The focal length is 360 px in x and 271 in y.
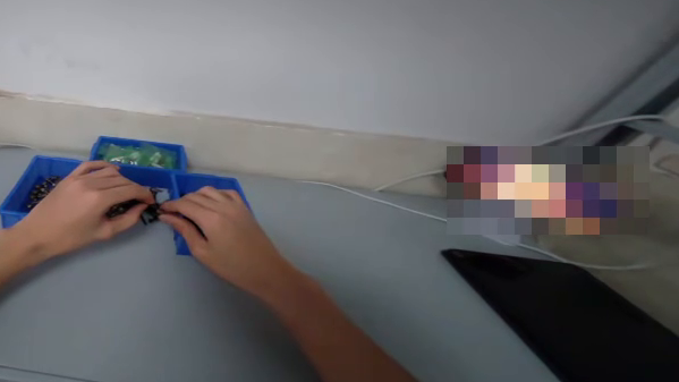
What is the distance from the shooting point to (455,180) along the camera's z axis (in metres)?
0.72

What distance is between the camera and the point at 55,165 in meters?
0.42

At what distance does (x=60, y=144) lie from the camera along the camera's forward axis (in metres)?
0.50

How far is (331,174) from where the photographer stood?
72.4 centimetres

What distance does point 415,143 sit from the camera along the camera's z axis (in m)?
0.73

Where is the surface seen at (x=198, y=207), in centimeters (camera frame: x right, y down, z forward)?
(-12.1, 3.2, 37.2)

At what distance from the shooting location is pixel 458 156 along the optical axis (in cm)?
71.7

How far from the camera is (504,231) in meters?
0.75

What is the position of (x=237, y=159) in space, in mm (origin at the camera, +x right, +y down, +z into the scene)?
(-138, -54, 625)

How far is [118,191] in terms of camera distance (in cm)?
31.6

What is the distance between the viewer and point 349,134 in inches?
26.12
